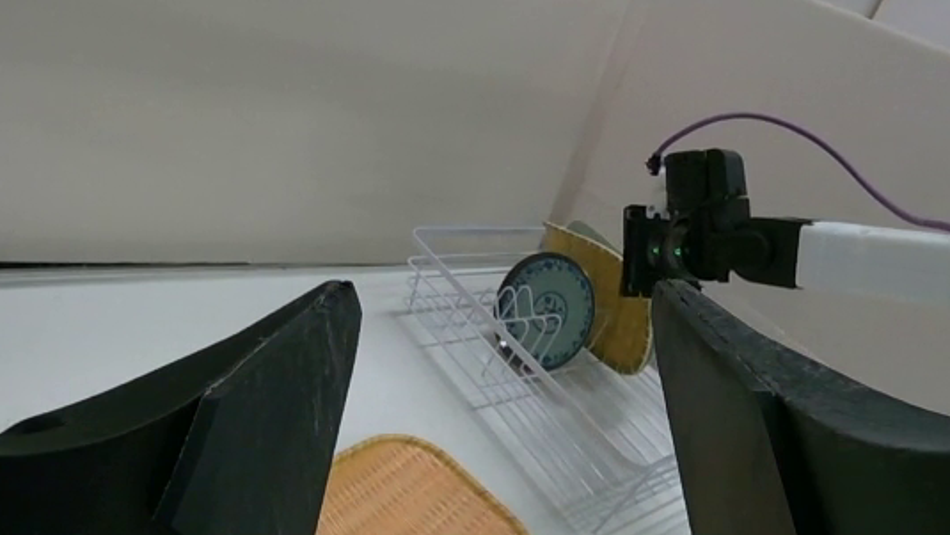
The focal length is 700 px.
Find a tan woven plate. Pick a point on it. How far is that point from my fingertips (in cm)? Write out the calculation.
Where the fingertips would meet: pixel (501, 292), depth ≈ 14.9 cm
Tan woven plate: pixel (620, 335), depth ≈ 86.8 cm
Ahead = object depth - fingertip depth = 86.8 - 14.9 = 71.9 cm
Right of the fingertips ≈ 12.0 cm
Down from the fingertips ≈ 13.2 cm
Straight-line distance = sqrt(ahead^2 + right^2 + down^2) = sqrt(71.9^2 + 12.0^2 + 13.2^2) = 74.1 cm
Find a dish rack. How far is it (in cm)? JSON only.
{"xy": [585, 427], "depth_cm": 81.9}
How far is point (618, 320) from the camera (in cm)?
87.1
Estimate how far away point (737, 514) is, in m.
0.091
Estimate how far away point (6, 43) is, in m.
0.603
